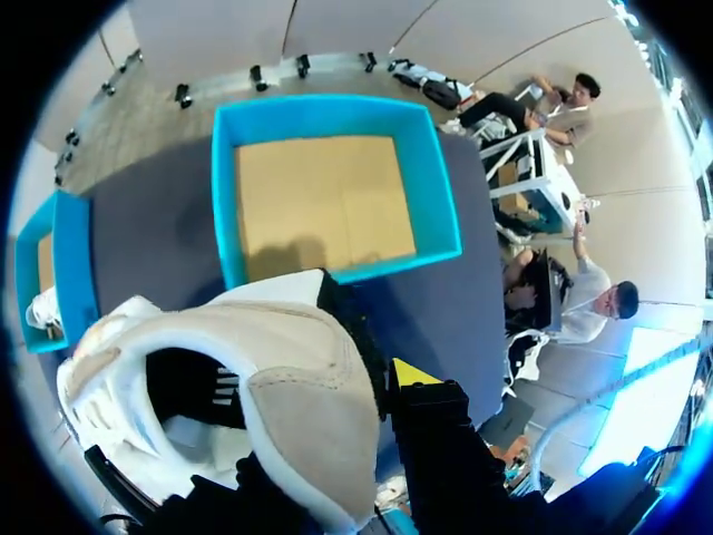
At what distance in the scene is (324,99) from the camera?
0.964 ft

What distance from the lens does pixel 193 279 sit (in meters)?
0.34

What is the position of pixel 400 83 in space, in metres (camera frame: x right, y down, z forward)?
(0.224, -1.493, 1.374)

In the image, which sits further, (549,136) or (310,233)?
(549,136)

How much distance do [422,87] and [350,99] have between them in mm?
1694

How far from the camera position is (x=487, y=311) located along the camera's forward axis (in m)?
0.63

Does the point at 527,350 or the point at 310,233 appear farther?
the point at 527,350

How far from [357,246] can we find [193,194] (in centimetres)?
35.0

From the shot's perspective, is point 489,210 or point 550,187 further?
point 550,187

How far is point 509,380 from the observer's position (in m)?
1.10

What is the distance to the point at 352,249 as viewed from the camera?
1.500 ft

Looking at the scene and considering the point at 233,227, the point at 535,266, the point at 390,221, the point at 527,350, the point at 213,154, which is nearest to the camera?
the point at 213,154

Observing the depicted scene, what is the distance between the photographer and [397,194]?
0.49 metres

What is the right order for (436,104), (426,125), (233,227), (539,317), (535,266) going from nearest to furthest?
(233,227) → (426,125) → (539,317) → (535,266) → (436,104)

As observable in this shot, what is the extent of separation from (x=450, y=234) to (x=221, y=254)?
0.37 metres

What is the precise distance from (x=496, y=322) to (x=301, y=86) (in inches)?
64.57

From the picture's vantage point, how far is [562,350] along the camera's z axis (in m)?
1.36

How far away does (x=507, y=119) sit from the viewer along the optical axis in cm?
131.9

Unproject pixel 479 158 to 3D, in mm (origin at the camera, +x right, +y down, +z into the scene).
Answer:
(335, -359, 612)

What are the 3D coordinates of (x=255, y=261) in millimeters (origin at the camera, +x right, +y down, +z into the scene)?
(-209, -23, 386)

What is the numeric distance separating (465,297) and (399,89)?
5.428 feet

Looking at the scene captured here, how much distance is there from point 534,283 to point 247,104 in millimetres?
1386

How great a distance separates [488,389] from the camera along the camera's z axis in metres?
0.66
